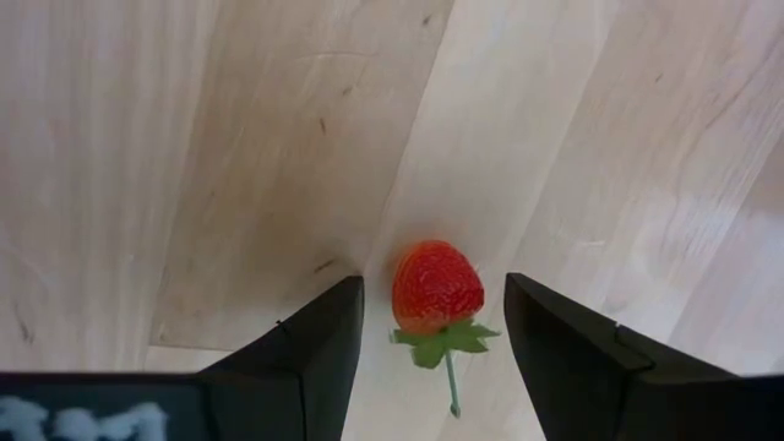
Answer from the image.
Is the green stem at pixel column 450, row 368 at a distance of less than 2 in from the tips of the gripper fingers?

Yes.

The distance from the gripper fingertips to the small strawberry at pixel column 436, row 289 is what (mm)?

15

